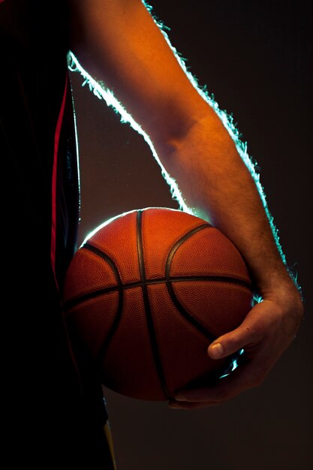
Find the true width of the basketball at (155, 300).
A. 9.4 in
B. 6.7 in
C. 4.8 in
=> A.
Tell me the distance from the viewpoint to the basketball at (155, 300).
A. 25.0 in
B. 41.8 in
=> B.
